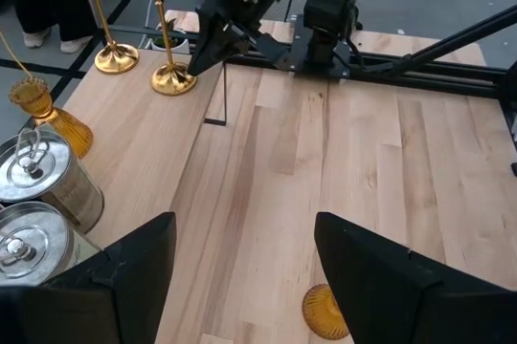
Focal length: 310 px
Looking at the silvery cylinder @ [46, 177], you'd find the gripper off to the right in this shot.
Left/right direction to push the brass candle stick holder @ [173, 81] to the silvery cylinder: left.
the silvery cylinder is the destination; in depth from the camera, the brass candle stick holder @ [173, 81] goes closer
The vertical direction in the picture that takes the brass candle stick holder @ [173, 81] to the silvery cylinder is down.
